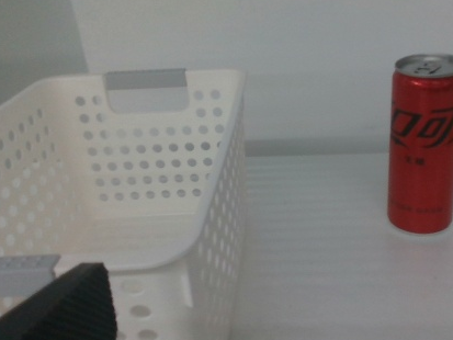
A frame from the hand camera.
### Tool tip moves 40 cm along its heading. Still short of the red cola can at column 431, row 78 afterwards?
no

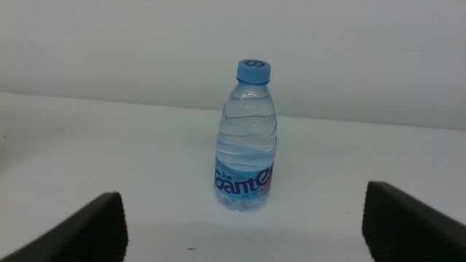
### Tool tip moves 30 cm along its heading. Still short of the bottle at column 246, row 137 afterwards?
no

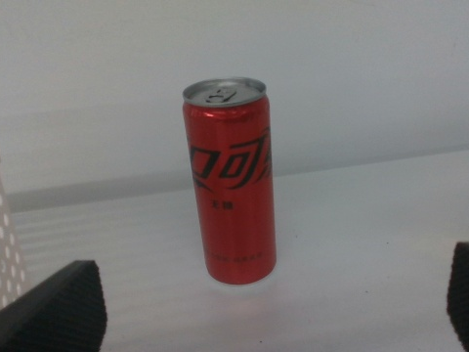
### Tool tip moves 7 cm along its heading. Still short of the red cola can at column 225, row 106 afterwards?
yes

